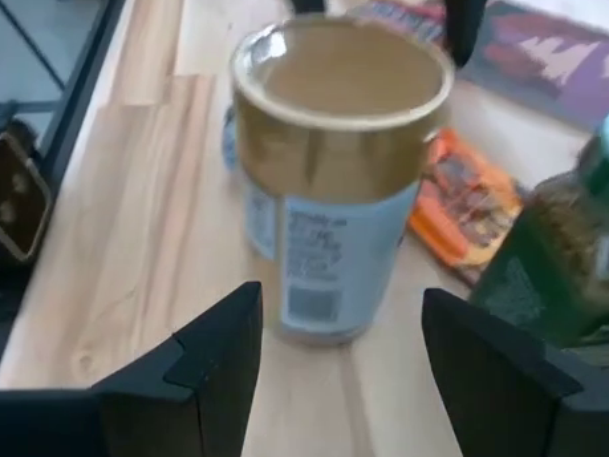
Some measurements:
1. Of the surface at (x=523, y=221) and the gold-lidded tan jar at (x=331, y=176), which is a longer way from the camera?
the surface at (x=523, y=221)
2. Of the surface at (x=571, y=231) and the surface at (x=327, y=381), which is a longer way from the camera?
the surface at (x=327, y=381)
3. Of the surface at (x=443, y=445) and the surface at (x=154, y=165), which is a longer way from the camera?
the surface at (x=154, y=165)
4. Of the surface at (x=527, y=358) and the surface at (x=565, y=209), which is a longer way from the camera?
the surface at (x=565, y=209)
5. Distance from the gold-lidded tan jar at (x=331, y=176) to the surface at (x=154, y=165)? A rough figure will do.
approximately 7 inches
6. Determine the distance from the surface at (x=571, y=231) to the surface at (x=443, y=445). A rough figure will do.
approximately 4 inches
